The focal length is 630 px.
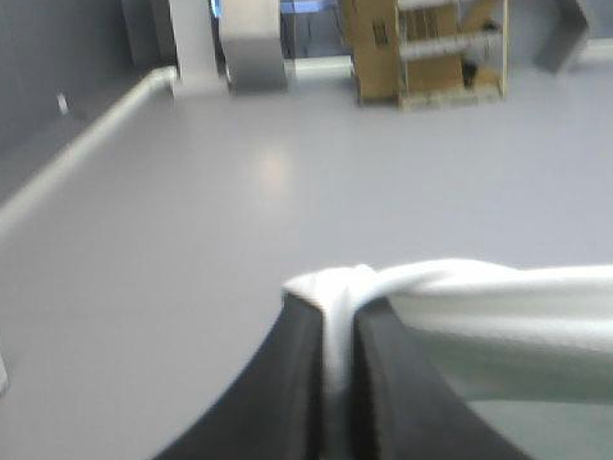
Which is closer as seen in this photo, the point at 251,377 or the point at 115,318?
the point at 251,377

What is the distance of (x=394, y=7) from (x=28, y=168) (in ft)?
7.881

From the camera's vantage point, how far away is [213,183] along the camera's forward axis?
3.387 metres

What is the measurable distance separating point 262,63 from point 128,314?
2.847 m

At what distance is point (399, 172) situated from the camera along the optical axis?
3.273 metres

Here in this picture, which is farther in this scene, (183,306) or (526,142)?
(526,142)

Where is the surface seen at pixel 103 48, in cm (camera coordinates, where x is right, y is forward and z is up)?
(-162.8, 506.0, 146.0)

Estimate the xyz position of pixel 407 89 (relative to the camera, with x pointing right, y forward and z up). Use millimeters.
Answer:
(682, 4180, 951)

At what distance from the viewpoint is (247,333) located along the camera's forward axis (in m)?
2.186

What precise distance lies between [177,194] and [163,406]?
157.7 centimetres

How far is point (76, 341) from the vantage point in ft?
7.380

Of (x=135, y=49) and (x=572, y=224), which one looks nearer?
(x=572, y=224)

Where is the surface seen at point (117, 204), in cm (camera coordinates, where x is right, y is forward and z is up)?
(-95.5, 326.0, 13.4)

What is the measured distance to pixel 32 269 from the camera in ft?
8.978

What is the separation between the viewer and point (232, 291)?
242.3 cm

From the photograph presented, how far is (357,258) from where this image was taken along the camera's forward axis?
2539 mm

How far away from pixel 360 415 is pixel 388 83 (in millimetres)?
4300

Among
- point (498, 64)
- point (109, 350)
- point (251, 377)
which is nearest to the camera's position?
point (251, 377)

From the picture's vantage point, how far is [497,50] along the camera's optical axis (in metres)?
4.252

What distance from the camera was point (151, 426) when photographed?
1.853 metres

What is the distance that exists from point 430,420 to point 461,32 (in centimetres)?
438.5

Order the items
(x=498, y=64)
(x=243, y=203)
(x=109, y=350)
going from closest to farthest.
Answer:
1. (x=109, y=350)
2. (x=243, y=203)
3. (x=498, y=64)

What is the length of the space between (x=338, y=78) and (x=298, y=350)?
5.168 metres
